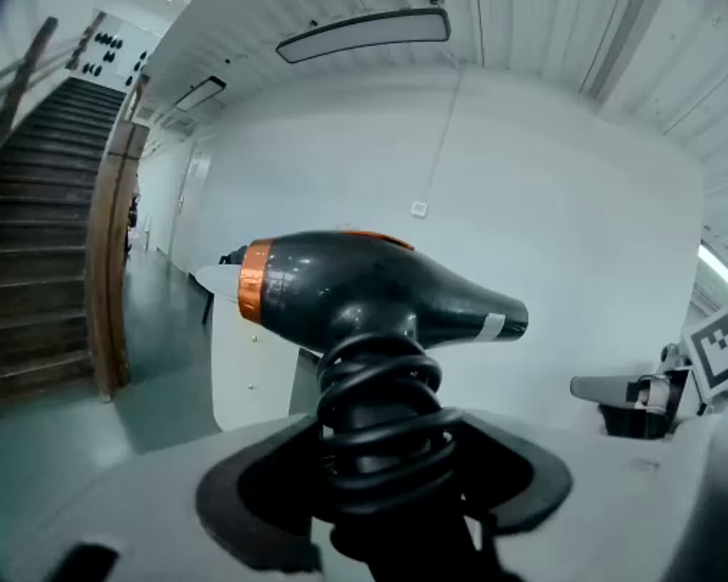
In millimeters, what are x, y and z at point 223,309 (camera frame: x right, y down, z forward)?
(-519, 61, 726)

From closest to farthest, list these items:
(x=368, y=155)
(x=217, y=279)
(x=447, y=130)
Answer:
1. (x=217, y=279)
2. (x=447, y=130)
3. (x=368, y=155)

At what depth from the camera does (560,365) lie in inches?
36.85

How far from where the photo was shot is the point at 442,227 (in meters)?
1.263

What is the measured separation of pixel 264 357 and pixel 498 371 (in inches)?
49.19

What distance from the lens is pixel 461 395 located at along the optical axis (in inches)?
46.69

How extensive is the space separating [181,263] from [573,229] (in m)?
4.463

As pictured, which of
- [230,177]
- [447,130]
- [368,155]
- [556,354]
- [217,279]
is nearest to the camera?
[217,279]

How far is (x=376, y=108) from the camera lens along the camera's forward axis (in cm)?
142.7

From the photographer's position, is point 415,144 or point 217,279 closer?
point 217,279

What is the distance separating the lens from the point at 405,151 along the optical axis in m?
1.347

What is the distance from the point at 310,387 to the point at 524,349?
1409 millimetres

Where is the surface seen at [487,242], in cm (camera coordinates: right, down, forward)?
(71.6, -29.6, 114.8)

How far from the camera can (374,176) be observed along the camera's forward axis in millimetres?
1450

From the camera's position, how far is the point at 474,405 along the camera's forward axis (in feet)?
3.766

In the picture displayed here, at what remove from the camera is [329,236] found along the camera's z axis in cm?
12.3

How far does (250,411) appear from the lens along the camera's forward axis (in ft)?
2.643

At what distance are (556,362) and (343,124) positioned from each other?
2265 mm

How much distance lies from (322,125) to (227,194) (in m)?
1.391

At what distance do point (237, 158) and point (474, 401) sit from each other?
3.284 metres

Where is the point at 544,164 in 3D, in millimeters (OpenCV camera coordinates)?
(1057, -783, 962)

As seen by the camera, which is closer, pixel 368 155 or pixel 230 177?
pixel 368 155

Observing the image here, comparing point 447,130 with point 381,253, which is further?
point 447,130
